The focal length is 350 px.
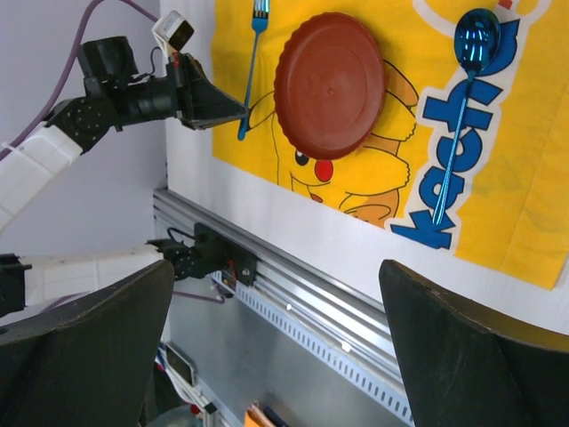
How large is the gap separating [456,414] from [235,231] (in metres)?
0.61

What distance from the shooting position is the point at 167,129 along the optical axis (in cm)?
77.2

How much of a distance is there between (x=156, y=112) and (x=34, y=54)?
0.34 metres

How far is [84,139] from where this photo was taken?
46.1 centimetres

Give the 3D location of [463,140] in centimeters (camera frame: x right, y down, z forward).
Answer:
(18.1, -7.6, 34.9)

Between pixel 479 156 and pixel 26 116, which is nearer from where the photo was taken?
pixel 479 156

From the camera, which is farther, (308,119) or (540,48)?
(308,119)

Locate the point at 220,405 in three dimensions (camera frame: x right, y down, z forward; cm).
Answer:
(-16.4, 48.1, 88.1)

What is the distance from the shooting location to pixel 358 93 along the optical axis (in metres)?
0.42

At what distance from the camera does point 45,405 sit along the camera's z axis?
69 millimetres

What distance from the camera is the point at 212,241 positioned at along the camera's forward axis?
69.3 centimetres

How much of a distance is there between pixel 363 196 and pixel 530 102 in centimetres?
20.0

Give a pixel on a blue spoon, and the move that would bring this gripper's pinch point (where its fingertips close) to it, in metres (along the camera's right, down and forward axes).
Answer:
[464,98], offset (0.180, -0.136, 0.189)

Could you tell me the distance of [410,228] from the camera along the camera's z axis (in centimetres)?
41.2

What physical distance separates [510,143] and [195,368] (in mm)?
917

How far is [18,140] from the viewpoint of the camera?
433 mm

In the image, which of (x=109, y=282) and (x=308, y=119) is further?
(x=109, y=282)

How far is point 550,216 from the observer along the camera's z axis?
0.31 meters
